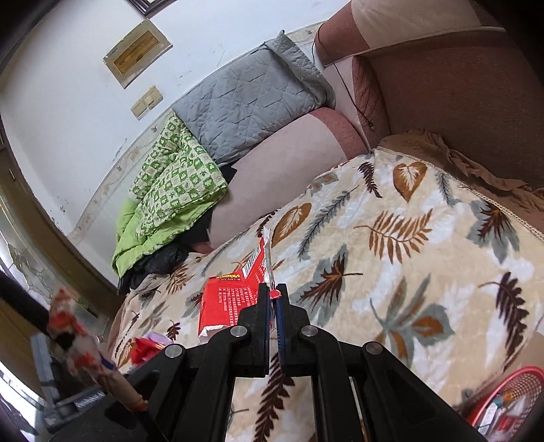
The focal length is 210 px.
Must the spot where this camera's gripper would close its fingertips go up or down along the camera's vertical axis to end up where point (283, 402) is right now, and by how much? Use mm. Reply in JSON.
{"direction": "down", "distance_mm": 217}

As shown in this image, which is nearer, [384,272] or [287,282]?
[384,272]

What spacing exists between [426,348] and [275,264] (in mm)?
390

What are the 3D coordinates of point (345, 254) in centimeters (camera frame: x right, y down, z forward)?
(15.4, 3.8, 40.0)

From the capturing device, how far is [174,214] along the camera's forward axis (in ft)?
2.371

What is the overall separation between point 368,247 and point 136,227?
90.3 cm

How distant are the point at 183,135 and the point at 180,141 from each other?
45 millimetres

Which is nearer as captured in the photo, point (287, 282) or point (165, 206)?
point (287, 282)

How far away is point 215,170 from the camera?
0.685 meters

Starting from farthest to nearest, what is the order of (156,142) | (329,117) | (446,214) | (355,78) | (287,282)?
1. (156,142)
2. (329,117)
3. (355,78)
4. (287,282)
5. (446,214)

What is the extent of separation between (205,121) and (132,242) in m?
0.592

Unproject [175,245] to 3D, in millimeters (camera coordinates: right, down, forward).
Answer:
(-372, 43, 784)

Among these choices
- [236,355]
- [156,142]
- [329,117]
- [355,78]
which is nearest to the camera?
[236,355]

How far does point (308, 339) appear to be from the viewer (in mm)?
73

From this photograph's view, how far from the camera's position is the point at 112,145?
80.6 cm

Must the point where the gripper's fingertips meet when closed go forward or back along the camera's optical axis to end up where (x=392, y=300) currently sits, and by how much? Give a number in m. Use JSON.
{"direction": "forward", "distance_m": 0.142}

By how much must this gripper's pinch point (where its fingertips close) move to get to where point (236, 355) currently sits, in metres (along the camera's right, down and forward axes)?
(-0.013, 0.010, -0.058)

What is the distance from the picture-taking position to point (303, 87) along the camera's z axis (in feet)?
2.208

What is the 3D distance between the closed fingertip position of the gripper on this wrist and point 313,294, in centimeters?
27.9

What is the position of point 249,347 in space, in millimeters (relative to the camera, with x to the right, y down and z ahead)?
(-8, 45, 75)

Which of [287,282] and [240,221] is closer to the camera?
[287,282]

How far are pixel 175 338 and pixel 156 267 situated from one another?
1.191ft

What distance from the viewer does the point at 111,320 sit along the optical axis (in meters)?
1.024

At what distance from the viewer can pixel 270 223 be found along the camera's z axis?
2.199ft

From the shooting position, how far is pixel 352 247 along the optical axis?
0.400 metres

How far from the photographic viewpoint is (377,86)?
21.74 inches

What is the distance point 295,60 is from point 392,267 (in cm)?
74.2
